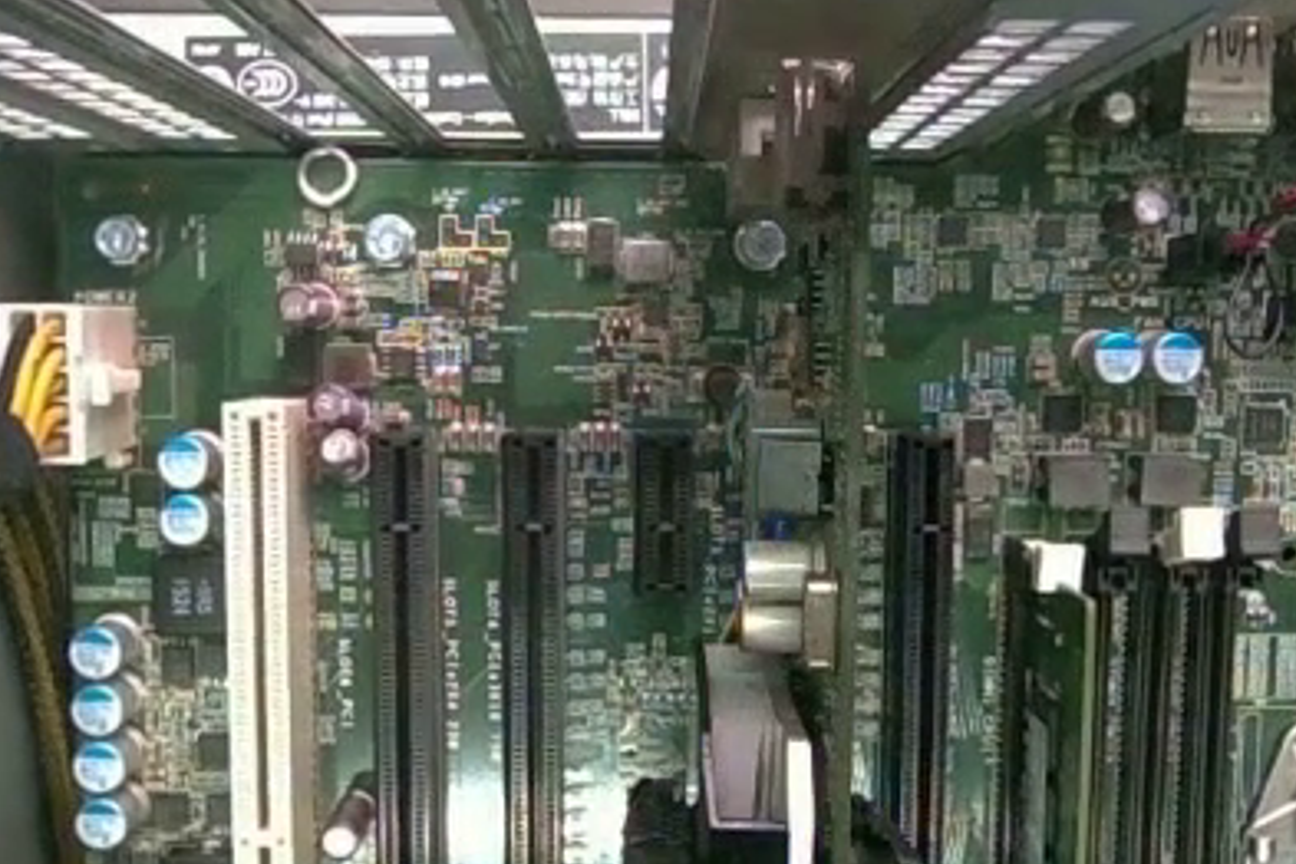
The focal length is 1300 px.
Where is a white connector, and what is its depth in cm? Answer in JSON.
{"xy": [272, 598], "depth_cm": 19.7}
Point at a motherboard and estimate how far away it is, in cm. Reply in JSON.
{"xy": [1287, 624], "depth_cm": 21.5}
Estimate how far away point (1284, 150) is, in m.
0.207
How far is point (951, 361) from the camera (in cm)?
20.9
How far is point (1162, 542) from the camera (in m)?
0.201
